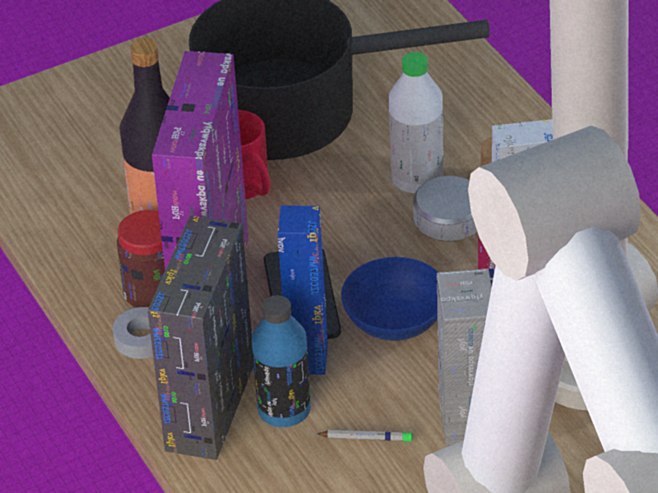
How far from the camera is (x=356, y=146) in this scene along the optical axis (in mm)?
3134

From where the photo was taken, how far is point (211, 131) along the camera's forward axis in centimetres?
274.1

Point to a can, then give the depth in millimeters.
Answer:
(444,209), 2992 millimeters

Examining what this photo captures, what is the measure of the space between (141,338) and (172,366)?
20.7cm

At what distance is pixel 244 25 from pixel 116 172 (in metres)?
0.262

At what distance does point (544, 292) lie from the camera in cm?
211.8

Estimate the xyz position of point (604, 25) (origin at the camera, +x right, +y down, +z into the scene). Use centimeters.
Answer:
(26.8, -21.5, 248.1)

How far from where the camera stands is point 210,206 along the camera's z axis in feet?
9.086

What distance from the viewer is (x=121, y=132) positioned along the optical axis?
288.0cm

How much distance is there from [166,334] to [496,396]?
1.518 feet

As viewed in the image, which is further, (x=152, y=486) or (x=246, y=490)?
(x=152, y=486)

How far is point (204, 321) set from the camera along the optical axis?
262.6cm

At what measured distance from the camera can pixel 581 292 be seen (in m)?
2.091

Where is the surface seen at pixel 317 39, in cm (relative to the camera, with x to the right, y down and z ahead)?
(-1.5, -26.0, 321.7)

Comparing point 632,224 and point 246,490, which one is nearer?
point 632,224

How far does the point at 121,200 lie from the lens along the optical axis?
121.23 inches

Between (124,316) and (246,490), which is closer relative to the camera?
(246,490)

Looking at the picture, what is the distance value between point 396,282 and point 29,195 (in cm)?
48.1
